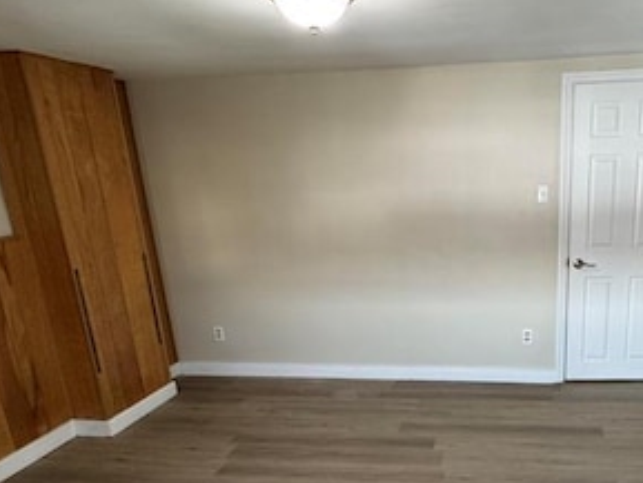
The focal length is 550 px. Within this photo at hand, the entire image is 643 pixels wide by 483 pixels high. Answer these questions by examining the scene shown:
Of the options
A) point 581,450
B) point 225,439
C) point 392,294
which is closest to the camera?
point 581,450

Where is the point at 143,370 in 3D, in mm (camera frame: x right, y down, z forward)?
(-1167, 926, 4080)

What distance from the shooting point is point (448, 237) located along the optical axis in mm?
3894

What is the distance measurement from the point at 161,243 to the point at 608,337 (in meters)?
3.42

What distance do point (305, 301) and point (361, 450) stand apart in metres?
1.48

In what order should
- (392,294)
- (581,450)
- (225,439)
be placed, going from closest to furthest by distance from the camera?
(581,450) < (225,439) < (392,294)

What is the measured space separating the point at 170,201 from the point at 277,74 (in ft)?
4.04

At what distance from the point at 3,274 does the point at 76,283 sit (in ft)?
1.09

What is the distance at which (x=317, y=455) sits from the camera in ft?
10.3

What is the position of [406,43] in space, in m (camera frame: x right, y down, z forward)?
(0.49, -1.03, 3.18)

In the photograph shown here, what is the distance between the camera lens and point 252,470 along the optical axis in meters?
3.05

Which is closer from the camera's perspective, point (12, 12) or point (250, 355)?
point (12, 12)

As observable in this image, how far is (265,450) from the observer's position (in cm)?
327

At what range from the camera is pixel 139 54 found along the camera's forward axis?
3.60 meters

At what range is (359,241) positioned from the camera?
413 cm

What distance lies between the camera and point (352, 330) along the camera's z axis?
4.26 metres

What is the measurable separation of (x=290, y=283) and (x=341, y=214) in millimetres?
676

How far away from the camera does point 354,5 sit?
2.50m

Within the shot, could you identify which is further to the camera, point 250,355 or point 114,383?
point 250,355

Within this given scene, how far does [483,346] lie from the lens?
3.91 m

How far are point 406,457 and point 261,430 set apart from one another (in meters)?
1.04

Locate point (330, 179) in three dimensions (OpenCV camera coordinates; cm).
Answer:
(11, -40, 414)

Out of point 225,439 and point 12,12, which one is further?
point 225,439
